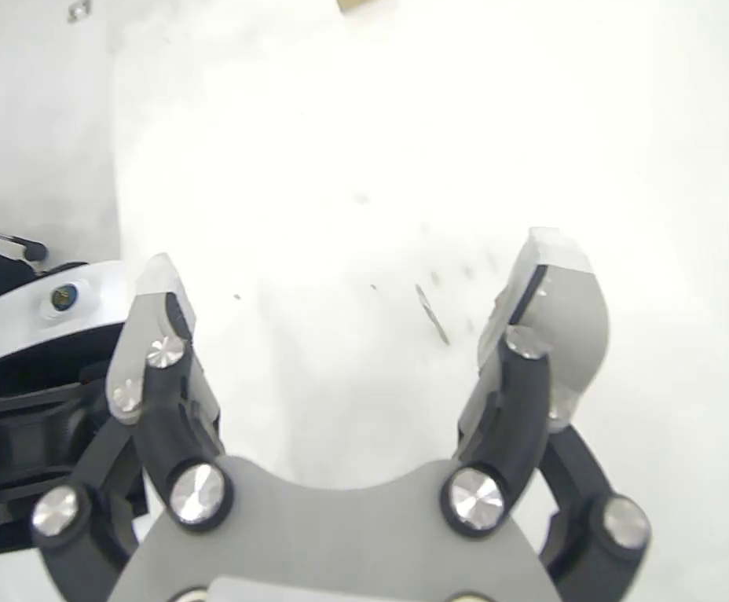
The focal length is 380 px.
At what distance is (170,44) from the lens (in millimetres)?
283

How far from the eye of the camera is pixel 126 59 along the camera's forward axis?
0.966 ft

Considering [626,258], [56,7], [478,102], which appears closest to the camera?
[626,258]

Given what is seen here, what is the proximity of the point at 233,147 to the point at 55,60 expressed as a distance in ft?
6.061

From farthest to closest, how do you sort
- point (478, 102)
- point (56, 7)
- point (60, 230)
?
1. point (56, 7)
2. point (60, 230)
3. point (478, 102)

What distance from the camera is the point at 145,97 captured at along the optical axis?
0.279 m

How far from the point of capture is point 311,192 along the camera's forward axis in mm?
225

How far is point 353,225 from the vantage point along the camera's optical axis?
0.706 ft

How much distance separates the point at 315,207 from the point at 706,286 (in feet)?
0.634

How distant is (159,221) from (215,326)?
9.6 cm

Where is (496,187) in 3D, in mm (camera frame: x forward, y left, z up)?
(202, -70, 61)

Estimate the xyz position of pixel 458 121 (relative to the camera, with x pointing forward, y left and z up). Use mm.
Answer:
(213, -56, 105)

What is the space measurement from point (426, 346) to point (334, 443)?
6.7 cm

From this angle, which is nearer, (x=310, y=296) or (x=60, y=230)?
(x=310, y=296)

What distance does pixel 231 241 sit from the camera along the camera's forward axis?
23.3 centimetres

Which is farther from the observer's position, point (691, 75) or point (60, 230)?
point (60, 230)

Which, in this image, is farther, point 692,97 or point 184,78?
point 184,78

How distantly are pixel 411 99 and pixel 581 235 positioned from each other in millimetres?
123

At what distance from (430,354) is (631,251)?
4.14 inches

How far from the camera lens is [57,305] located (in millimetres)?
566

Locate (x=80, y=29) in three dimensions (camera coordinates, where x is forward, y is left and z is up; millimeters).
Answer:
(1303, 1240, 1177)

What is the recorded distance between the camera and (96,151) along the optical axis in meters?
1.182

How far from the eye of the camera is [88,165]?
3.842 ft
